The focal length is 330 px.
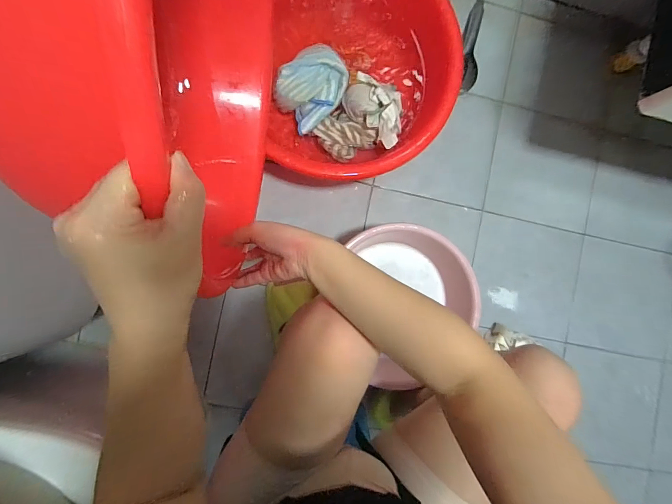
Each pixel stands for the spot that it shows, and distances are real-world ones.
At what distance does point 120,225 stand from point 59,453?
366 millimetres

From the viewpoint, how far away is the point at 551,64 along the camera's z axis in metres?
0.84

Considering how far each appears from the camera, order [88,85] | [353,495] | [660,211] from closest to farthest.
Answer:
[88,85]
[353,495]
[660,211]

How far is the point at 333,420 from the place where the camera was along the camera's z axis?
1.262 ft

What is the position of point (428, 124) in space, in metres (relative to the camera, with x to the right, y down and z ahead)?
(0.199, -0.276, 0.705)

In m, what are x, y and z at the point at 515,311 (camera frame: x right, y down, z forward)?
(0.478, 0.159, 0.873)

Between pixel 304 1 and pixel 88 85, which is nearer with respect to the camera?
pixel 88 85

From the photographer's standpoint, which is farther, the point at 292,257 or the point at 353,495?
the point at 353,495

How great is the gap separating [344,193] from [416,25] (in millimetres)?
410

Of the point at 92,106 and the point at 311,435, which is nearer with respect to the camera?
the point at 92,106

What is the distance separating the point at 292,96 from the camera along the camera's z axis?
745 mm

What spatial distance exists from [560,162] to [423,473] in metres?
0.86

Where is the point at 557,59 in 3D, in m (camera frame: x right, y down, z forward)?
(0.565, -0.490, 0.835)

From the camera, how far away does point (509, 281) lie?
88.0 cm

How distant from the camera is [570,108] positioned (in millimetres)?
860

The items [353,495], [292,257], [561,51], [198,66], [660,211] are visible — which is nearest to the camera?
[292,257]

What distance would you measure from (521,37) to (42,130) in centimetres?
104.9

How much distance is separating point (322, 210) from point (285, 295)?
0.738ft

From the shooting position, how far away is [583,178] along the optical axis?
0.91 m

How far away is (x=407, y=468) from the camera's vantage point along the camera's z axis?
1.537 ft

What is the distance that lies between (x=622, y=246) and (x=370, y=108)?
806mm

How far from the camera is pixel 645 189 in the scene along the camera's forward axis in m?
0.91

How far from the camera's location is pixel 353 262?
352 mm
